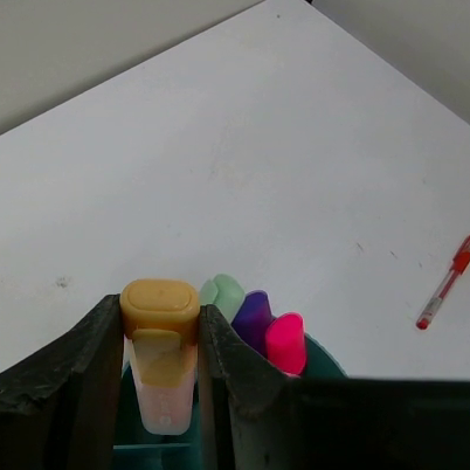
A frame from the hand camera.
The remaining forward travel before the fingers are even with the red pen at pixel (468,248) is 23 cm.
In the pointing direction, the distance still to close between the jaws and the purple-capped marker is 5 cm.
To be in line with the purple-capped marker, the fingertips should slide 5 cm to the right.
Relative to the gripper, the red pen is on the right.
